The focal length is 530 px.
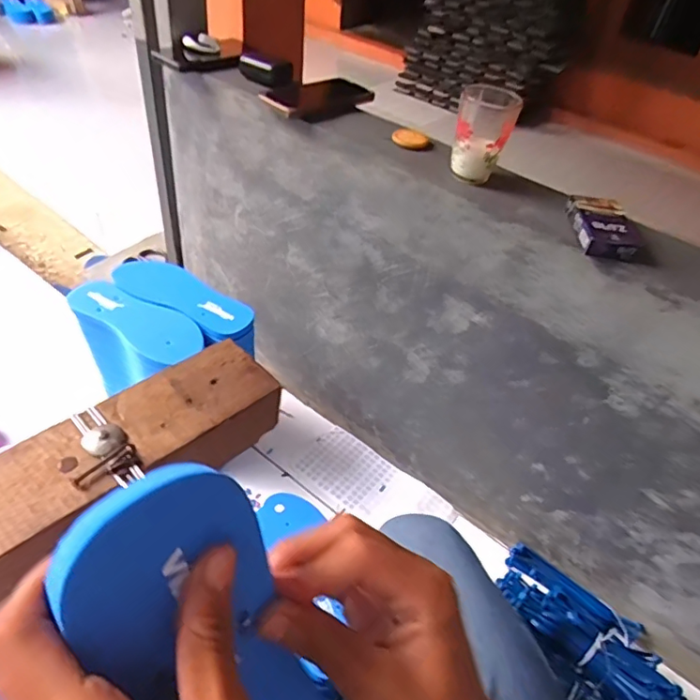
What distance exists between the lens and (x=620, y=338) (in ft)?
1.842

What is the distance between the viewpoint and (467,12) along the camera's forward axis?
184.0 cm

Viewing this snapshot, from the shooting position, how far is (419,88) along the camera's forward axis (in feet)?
6.750

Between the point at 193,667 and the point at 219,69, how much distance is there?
79.3 cm

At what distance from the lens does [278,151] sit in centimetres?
75.1

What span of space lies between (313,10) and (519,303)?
7.213 ft

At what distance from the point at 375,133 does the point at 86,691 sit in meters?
0.658

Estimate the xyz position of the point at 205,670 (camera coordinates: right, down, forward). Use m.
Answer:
(-0.047, 0.104, 0.173)

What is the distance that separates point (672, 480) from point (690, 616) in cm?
21.1

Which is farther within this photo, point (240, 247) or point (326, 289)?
point (240, 247)

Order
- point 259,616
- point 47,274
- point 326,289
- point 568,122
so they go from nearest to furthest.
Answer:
point 259,616 < point 326,289 < point 47,274 < point 568,122

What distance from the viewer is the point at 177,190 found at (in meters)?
0.950

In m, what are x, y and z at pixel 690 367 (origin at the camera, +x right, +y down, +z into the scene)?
(0.339, 0.017, 0.528)

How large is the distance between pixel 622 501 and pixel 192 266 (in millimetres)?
834

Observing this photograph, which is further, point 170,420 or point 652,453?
point 652,453

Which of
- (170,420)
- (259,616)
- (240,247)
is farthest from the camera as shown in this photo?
(240,247)

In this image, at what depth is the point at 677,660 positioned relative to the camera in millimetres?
722

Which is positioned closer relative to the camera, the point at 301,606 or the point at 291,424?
the point at 301,606

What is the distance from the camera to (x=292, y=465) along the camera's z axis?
0.922 meters

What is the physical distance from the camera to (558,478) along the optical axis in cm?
71.1

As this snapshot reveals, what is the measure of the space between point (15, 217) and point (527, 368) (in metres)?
1.573

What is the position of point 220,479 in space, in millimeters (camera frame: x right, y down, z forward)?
(-48, 48, 197)

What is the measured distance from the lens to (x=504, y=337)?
66.1 cm
